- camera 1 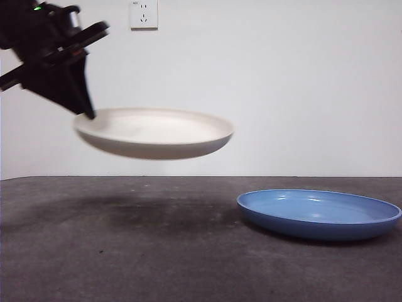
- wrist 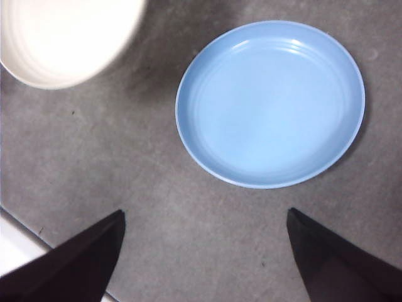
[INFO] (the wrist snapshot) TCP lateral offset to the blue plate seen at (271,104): 2.9 inches right
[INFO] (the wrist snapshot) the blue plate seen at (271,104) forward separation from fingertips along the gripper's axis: 8.5 inches
